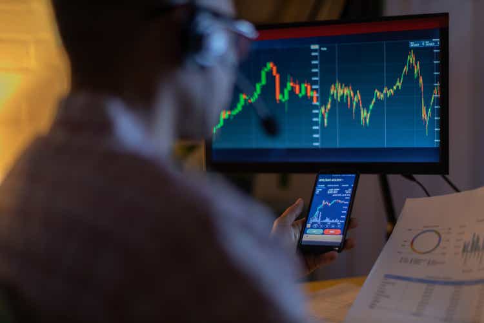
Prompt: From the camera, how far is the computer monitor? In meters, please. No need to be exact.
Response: about 1.6 m

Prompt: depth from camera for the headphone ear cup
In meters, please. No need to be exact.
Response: about 1.0 m

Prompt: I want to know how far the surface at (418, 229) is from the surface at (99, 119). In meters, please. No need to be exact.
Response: about 0.7 m

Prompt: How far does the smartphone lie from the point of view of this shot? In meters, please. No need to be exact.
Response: about 1.5 m

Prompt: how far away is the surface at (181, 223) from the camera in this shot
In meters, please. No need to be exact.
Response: about 0.9 m

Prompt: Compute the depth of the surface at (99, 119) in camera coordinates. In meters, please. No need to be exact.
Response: about 1.0 m

